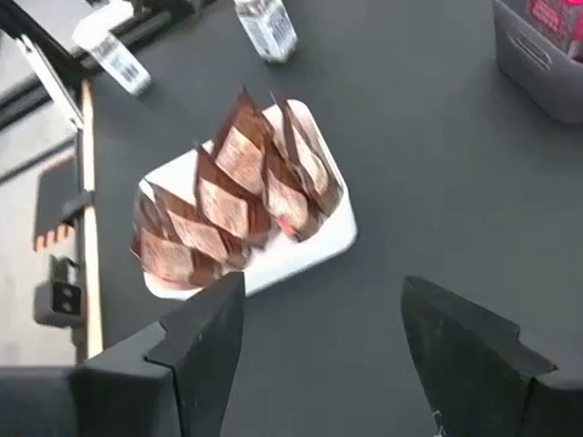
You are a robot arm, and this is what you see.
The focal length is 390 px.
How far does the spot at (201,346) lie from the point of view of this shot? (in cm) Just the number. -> 6.7
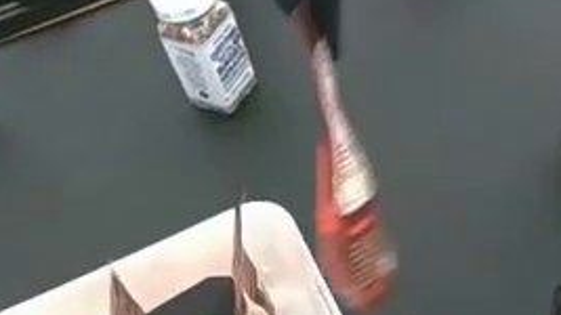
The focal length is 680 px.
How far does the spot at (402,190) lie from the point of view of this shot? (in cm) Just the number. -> 46.4
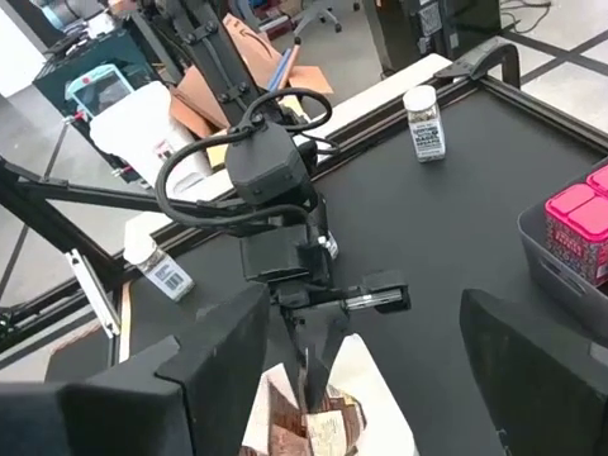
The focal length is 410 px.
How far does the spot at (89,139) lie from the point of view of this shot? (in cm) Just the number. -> 258.2
